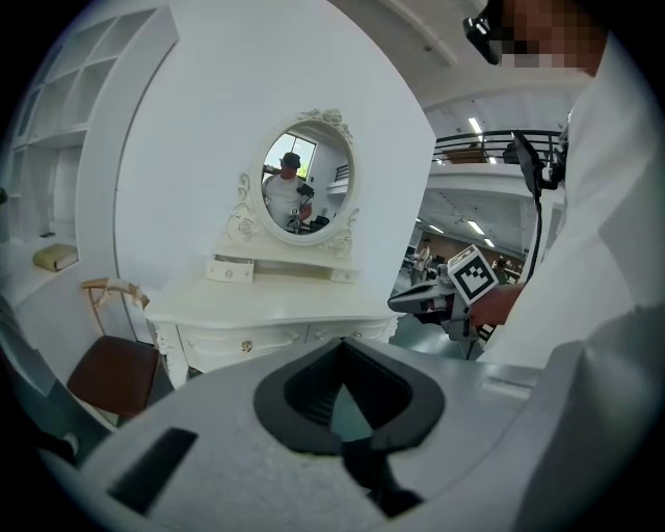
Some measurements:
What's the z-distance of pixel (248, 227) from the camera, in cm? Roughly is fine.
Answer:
61 cm
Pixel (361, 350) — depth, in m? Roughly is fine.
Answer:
0.09 m
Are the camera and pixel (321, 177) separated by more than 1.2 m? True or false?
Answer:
False
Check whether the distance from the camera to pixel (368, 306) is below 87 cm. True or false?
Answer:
True
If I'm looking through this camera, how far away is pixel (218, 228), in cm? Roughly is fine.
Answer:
56 cm
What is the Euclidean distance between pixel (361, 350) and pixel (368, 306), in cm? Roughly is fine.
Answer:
58 cm
